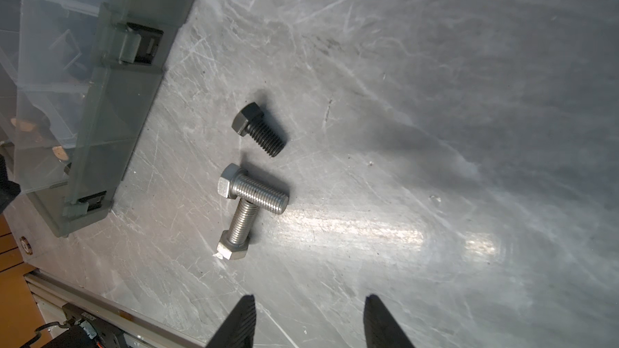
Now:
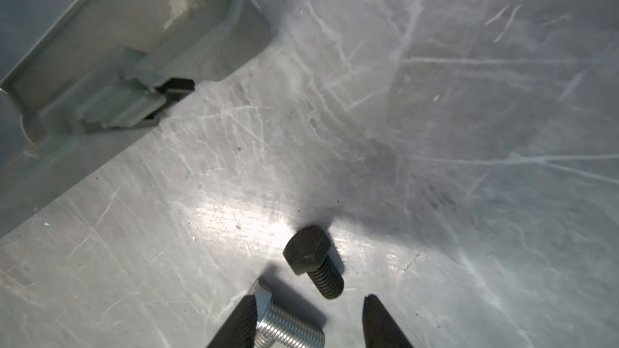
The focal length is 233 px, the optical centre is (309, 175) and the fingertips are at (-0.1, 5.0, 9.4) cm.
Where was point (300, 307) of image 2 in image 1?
[269, 180]
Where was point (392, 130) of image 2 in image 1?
[279, 8]
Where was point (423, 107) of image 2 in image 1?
out of view
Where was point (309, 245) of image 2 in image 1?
[243, 111]
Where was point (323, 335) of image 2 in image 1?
[286, 196]
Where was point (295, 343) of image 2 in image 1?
[261, 201]
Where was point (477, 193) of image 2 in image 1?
[352, 25]
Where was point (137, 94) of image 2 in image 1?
[123, 32]
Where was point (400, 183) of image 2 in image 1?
[297, 46]
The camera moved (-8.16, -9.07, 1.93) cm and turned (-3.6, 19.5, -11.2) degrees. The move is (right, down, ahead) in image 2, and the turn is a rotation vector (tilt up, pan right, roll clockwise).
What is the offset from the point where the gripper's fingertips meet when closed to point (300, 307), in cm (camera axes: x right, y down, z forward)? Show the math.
Same point in image 1: (269, 180)
Lens distortion: small
With the camera's turn undone = (269, 180) rotated by (3.6, -19.5, 11.2) degrees = (180, 148)
Disparity in y = 148 - 307 = -159 px
Pixels from centre = 148 - 175 = -27 px
Depth = (focal length * move down - pixels from centre * move ahead) / disparity = (233 * (-9.07) - (-27) * 1.93) / (-159) = (-2113.31 - (-52.11)) / (-159) = -2061.2 / (-159) = 13.0 cm
Right of the camera ~ -0.5 cm
Down from the camera ~ 6.9 cm
Offset = (right, down, depth) - fingertips = (-0.5, 6.9, 13.0) - (-0.1, 5.0, 9.4) = (-0.4, 1.9, 3.6) cm
Between the fingers? no
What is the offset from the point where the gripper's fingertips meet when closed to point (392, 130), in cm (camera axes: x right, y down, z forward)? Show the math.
Same point in image 1: (279, 8)
Lens distortion: small
With the camera's turn undone = (279, 8) rotated by (3.6, -19.5, 11.2) degrees = (229, -43)
Disparity in y = -43 - 130 = -173 px
Pixels from centre = -43 - 175 = -218 px
Depth = (focal length * move down - pixels from centre * move ahead) / disparity = (233 * (-9.07) - (-218) * 1.93) / (-173) = (-2113.31 - (-420.74)) / (-173) = -1692.57 / (-173) = 9.8 cm
Right of the camera ~ 3.5 cm
Down from the camera ~ -1.7 cm
Offset = (right, down, depth) - fingertips = (3.5, -1.7, 9.8) - (-0.1, 5.0, 9.4) = (3.6, -6.7, 0.4) cm
Between the fingers? no
